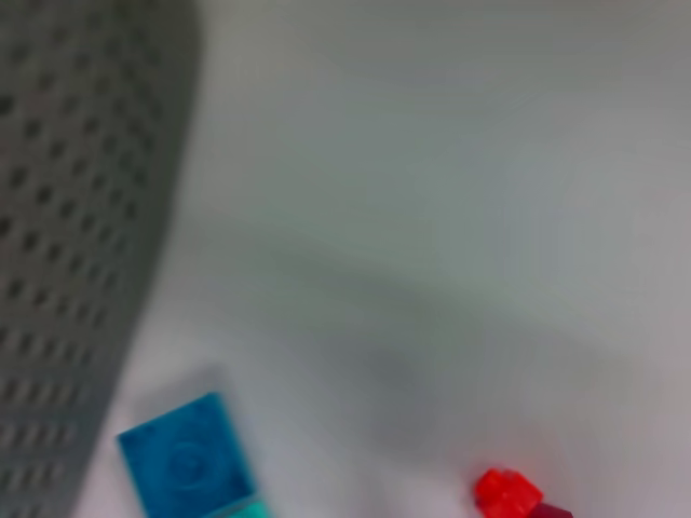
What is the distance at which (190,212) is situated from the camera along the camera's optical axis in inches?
8.59

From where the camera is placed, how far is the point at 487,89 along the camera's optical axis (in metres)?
0.223

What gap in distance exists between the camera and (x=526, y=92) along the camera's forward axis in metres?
0.222

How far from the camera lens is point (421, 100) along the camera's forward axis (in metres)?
0.223

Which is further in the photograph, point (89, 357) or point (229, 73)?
point (229, 73)

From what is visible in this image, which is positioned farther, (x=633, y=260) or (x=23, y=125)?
(x=633, y=260)

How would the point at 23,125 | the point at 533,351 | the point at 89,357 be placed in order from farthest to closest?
the point at 533,351, the point at 89,357, the point at 23,125

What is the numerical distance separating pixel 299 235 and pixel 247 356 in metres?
0.042

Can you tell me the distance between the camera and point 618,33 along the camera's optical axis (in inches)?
8.84

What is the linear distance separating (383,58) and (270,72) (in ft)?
0.129

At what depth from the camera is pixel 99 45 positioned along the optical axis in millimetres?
149

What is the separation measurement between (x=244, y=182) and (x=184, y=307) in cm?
4.6

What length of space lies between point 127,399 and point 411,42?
0.495 ft

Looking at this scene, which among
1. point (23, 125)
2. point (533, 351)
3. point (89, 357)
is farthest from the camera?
point (533, 351)

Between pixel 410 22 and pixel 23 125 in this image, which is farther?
pixel 410 22

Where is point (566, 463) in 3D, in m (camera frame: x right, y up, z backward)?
(0.068, -0.060, -0.198)

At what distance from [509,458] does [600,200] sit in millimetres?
87

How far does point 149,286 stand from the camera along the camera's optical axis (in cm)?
20.8

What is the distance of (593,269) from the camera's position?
0.209 m

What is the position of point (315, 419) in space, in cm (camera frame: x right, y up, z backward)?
(-0.7, -4.8, -20.3)

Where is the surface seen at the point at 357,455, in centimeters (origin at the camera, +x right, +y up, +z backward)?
(0.6, -5.9, -20.1)

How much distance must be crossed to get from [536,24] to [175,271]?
0.148 m

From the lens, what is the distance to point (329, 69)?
0.226 metres
